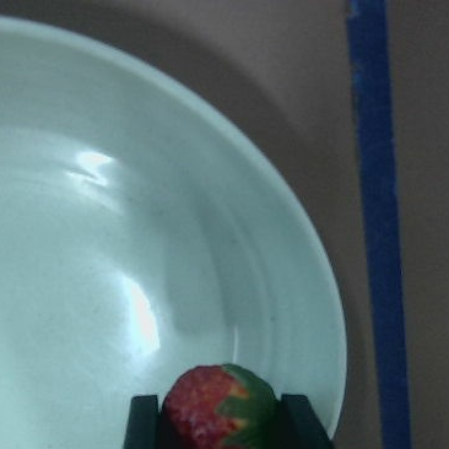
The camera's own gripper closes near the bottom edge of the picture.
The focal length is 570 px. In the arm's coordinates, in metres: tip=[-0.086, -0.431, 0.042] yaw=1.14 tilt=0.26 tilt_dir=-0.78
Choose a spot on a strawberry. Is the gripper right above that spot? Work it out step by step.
Strawberry: at (217, 416)
Where the gripper would land: (221, 431)
Error right in the picture ≈ -0.001 m
Error up in the picture ≈ 0.015 m
Picture right, in the arm's axes = (cos(yaw), sin(yaw)) = (cos(1.14), sin(1.14)) = (0.418, 0.909)
Picture up, in the arm's axes = (-sin(yaw), cos(yaw)) = (-0.909, 0.418)
Move = error right × picture right + error up × picture up = -0.001 × (0.418, 0.909) + 0.015 × (-0.909, 0.418) = (-0.014, 0.005) m
New position = tip + move = (-0.086, -0.431) + (-0.014, 0.005) = (-0.100, -0.426) m
Distance to move = √((-0.014)² + 0.005²) = 0.015 m
Lined up (within 0.02 m)? 0.015 < 0.02, so yes
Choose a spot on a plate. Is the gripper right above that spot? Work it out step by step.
Plate: at (27, 232)
Where the gripper would land: (221, 431)
Error right in the picture ≈ -0.060 m
Error up in the picture ≈ 0.046 m
Picture right, in the arm's axes = (cos(yaw), sin(yaw)) = (cos(1.14), sin(1.14)) = (0.418, 0.909)
Picture up, in the arm's axes = (-sin(yaw), cos(yaw)) = (-0.909, 0.418)
Move = error right × picture right + error up × picture up = -0.060 × (0.418, 0.909) + 0.046 × (-0.909, 0.418) = (-0.067, -0.035) m
New position = tip + move = (-0.086, -0.431) + (-0.067, -0.035) = (-0.153, -0.466) m
Distance to move = √((-0.067)² + (-0.035)²) = 0.076 m
Lined up (within 0.02 m)? 0.076 ≥ 0.02, so no
